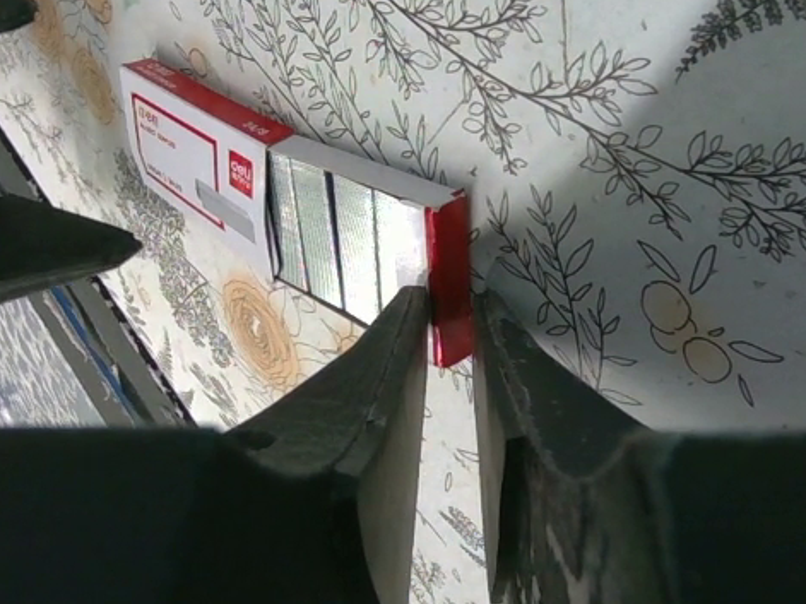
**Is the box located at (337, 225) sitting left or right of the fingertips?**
Going by the photo, left.

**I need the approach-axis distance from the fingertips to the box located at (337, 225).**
Looks like 19 mm.

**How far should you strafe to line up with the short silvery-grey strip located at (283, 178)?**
Just about 38 mm left.

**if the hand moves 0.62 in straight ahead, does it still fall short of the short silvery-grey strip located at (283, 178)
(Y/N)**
Y

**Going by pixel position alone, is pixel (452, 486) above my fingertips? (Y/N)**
N.

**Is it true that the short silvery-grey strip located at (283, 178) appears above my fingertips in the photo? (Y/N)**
Y.

